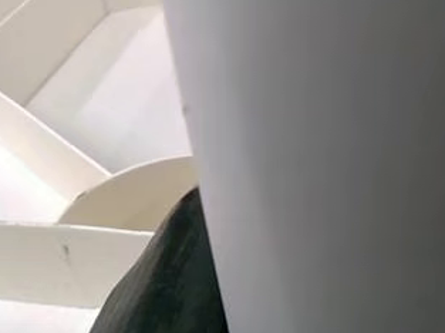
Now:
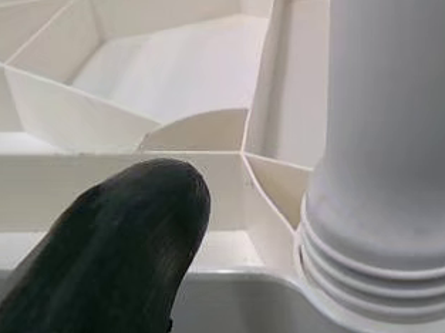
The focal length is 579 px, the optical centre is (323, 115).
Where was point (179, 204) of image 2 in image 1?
on the gripper
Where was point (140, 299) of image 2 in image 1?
on the gripper
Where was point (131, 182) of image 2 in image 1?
on the gripper
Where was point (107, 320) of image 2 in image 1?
on the gripper
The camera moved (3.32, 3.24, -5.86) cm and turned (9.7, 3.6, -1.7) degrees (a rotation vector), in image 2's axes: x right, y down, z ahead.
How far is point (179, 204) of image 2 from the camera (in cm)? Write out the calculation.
In image 1: it moves with the camera, so can't triangulate
Depth ≈ 8.4 cm
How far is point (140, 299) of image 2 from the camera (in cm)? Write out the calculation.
In image 1: it moves with the camera, so can't triangulate
Depth ≈ 7.0 cm
